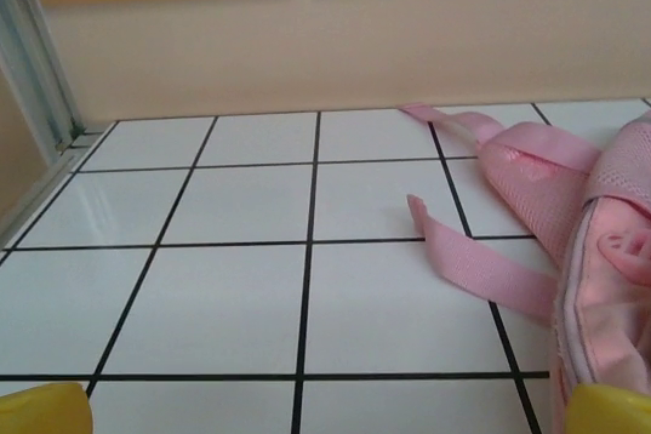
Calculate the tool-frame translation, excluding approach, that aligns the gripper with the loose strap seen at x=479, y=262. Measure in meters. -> 0.088 to the right, 0.061 down
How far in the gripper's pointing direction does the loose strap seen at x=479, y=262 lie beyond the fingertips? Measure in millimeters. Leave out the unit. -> 164
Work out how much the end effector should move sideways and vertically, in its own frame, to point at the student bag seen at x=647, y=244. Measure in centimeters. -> 15.4 to the right, 3.2 down
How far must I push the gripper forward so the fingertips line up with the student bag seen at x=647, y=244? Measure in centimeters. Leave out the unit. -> 13.1
